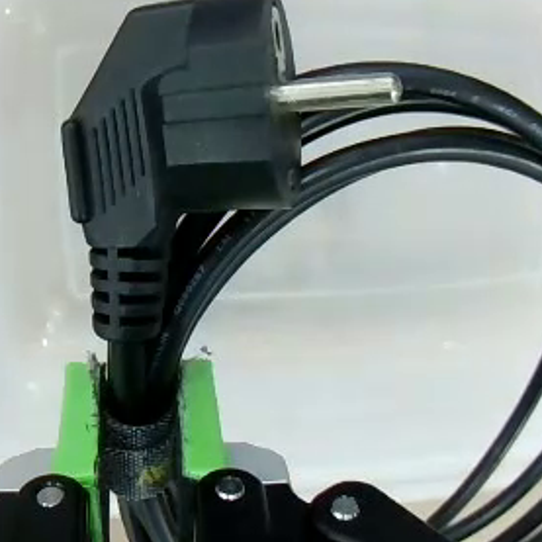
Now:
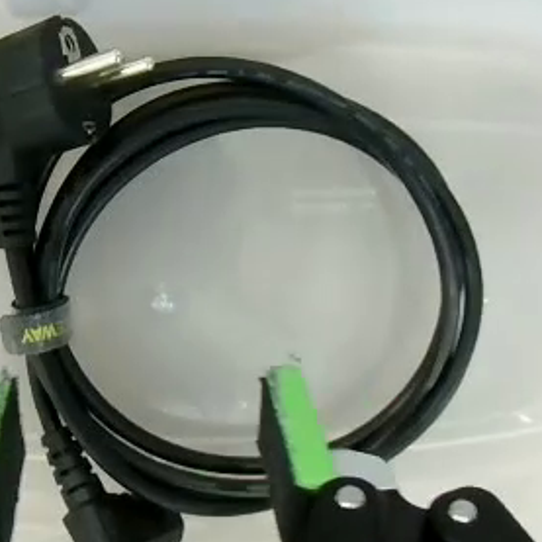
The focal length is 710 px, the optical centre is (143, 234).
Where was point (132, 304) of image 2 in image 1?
hidden
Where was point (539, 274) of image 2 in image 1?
hidden
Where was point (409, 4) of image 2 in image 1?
out of view
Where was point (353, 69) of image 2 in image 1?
out of view
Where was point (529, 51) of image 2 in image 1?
out of view
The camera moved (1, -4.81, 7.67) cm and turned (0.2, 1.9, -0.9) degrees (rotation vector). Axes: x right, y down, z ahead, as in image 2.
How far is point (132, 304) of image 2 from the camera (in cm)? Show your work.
Same point in image 1: hidden, so can't triangulate
Depth by eye ≈ 24.0 cm
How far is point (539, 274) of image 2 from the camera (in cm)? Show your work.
Same point in image 1: hidden, so can't triangulate
Depth by eye ≈ 23.8 cm
